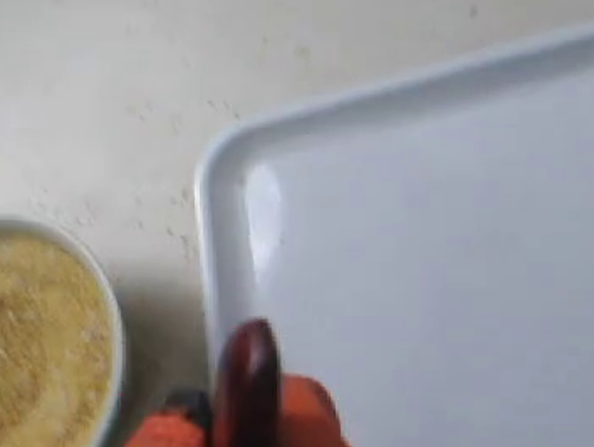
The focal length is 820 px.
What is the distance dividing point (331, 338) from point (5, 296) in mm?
130

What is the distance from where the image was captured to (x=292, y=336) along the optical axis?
32.6 centimetres

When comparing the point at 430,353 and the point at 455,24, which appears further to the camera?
the point at 455,24

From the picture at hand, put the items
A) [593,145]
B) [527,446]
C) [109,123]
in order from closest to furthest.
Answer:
[527,446] < [593,145] < [109,123]

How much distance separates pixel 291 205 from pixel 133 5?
14.1 centimetres

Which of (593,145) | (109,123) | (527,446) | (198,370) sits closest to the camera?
(527,446)

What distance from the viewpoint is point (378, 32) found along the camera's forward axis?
357 mm

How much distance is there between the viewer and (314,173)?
34.4cm

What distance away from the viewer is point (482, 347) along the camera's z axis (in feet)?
0.998

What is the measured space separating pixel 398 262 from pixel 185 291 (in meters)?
0.091

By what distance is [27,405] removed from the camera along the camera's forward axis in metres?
0.298

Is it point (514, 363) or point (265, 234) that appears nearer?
point (514, 363)

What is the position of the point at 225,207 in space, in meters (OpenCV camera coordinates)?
(-0.030, -0.007, 0.345)

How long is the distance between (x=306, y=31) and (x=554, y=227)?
0.138 metres

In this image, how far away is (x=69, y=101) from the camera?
0.398 m

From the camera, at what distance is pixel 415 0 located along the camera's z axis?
35.6cm

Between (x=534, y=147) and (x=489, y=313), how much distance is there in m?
0.065

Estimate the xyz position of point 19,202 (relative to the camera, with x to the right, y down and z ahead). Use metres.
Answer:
(-0.133, -0.010, 0.388)

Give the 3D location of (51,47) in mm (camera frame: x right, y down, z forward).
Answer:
(-125, -89, 412)

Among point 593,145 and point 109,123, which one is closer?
point 593,145

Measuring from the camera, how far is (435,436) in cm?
30.0

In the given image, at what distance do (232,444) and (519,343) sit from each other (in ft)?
0.739

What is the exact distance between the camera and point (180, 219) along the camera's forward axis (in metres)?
0.359
